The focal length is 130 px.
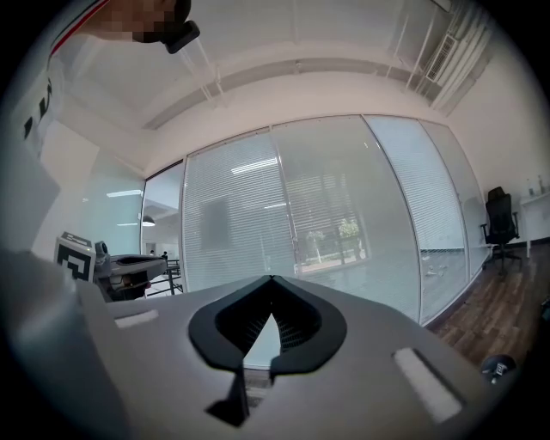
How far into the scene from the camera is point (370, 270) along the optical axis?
0.650 m

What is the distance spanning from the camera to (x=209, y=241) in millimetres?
860

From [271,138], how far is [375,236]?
1011 mm

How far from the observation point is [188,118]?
1199 millimetres

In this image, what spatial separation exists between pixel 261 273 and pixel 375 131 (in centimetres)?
140.1

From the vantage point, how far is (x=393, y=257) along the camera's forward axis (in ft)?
2.073

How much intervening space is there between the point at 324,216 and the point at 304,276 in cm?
38.2

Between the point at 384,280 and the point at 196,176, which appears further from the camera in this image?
the point at 196,176

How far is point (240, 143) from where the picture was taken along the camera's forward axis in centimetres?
96.0

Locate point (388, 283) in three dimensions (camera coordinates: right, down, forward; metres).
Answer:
(0.716, 0.409, 0.607)

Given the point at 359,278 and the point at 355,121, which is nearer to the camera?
the point at 359,278

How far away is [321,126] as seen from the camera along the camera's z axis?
863mm

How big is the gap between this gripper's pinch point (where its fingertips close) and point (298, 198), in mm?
739

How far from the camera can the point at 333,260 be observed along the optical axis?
71.0cm

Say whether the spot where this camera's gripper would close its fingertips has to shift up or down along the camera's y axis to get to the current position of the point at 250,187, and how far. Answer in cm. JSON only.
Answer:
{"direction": "up", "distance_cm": 26.4}

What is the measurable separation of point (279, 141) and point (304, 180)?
0.383 meters

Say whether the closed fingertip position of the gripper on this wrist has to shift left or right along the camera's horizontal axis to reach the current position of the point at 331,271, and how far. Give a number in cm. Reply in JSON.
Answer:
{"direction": "right", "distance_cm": 34.1}

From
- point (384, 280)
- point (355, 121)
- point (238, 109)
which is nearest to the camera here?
point (384, 280)

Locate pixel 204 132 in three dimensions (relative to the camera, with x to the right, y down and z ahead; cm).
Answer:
(-71.2, -86.0, 106.9)

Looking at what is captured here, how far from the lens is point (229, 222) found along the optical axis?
2.823 ft

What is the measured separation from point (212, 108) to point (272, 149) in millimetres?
1052

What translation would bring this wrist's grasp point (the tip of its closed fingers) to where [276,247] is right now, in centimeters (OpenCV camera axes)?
(1.5, 12.5, 67.7)

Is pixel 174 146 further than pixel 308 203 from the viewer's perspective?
Yes

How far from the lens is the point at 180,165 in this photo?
107.9 centimetres

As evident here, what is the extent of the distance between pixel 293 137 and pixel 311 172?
1.072 ft

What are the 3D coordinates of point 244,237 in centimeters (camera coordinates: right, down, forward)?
(-19.9, 12.7, 82.6)

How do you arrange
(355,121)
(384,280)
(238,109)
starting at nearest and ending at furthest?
(384,280) → (355,121) → (238,109)
